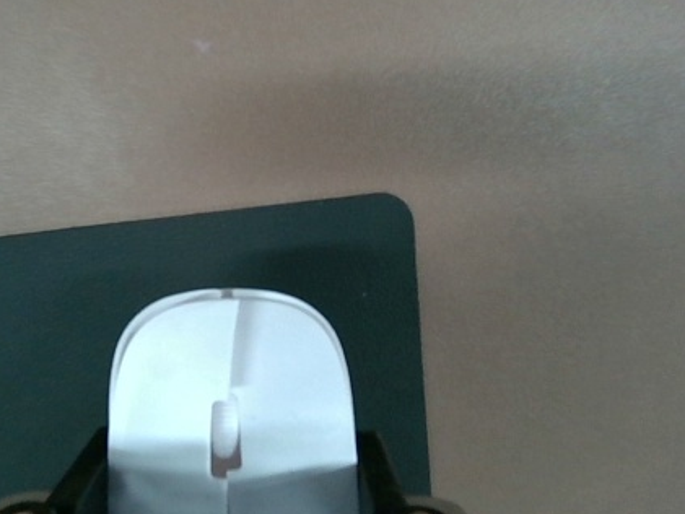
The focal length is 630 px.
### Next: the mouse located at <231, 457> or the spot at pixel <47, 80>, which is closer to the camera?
the mouse located at <231, 457>

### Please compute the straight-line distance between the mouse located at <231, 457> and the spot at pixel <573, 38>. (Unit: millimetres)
166 mm

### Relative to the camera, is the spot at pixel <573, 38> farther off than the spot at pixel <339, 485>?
yes

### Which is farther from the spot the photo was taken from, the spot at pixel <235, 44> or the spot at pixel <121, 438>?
the spot at pixel <235, 44>

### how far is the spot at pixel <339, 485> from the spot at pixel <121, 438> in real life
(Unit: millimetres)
48 mm

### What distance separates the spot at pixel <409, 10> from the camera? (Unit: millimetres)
197 mm

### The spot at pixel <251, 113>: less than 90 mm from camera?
no

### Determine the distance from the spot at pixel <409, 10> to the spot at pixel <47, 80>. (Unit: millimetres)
113 mm

